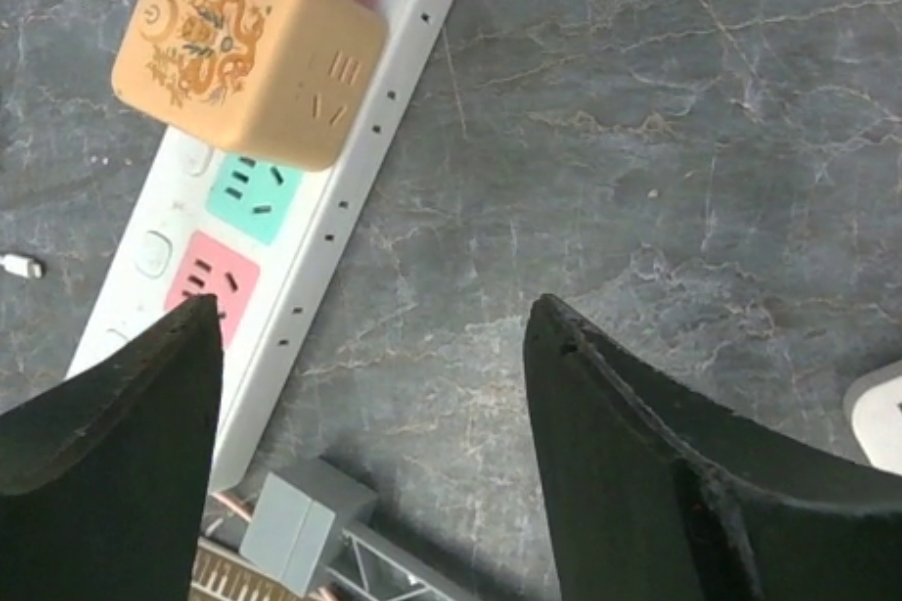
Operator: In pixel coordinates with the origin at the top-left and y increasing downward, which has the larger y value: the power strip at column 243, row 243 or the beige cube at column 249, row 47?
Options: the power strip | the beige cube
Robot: the power strip
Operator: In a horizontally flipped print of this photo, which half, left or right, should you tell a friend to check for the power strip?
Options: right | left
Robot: right
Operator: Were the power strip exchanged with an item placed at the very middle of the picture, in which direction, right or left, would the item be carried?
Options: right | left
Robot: left
